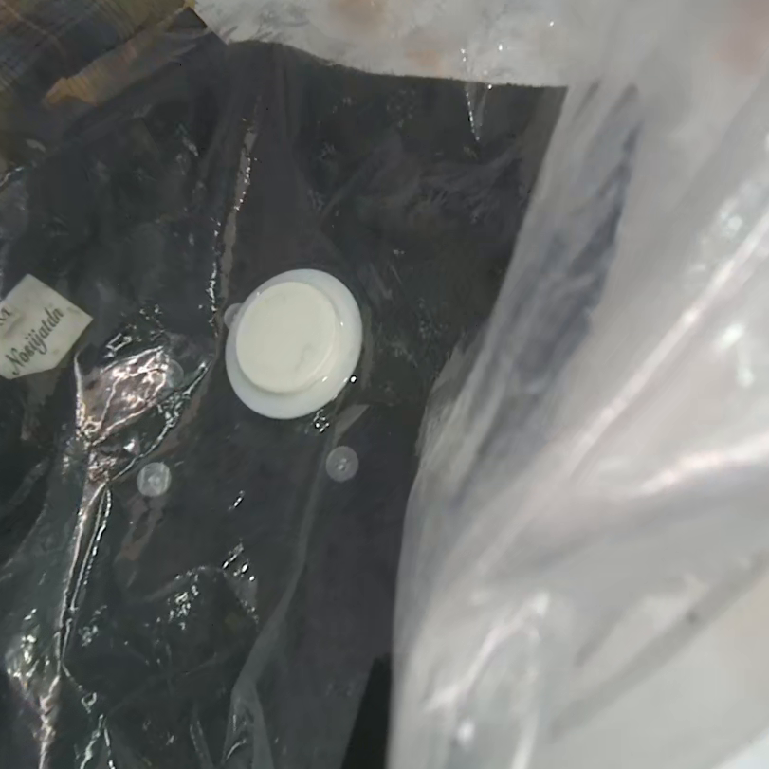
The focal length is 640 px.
Question: How wide is the round white valve cap @ (295, 339) where the fingers would close on it, in mm? Digits only.
Answer: 45

